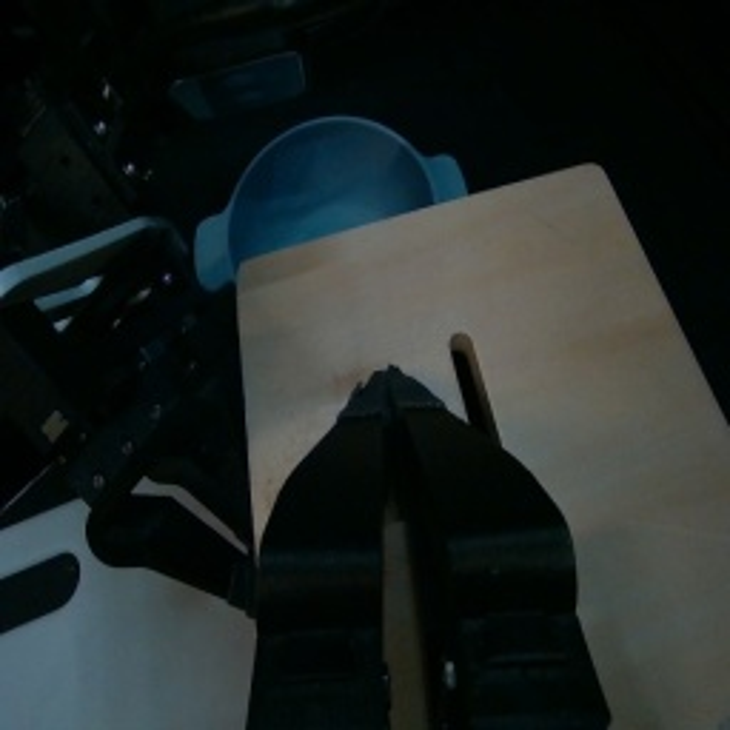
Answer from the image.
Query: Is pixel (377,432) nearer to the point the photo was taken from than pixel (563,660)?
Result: no
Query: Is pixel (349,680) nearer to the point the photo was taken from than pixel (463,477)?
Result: yes
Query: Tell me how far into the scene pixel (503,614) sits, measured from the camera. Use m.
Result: around 0.071 metres
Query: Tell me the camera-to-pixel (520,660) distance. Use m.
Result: around 0.067 metres
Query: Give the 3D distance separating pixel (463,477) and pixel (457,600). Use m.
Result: around 0.021 metres
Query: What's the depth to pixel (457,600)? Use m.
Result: around 0.071 metres
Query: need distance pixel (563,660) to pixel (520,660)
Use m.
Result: around 0.006 metres
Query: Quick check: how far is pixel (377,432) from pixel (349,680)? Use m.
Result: around 0.049 metres
